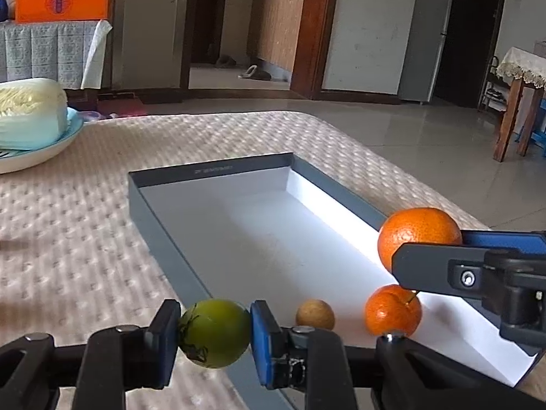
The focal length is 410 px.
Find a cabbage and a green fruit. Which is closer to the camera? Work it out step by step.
Cabbage: at (23, 114), depth ≈ 40.4 cm
Green fruit: at (215, 329), depth ≈ 12.9 cm
Compare the depths: 12.9 < 40.4
Closer: green fruit
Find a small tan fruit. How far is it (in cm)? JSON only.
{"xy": [315, 312], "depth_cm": 23.7}
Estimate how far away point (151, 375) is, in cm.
10.3
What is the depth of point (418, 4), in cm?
262.9
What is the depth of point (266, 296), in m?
0.277
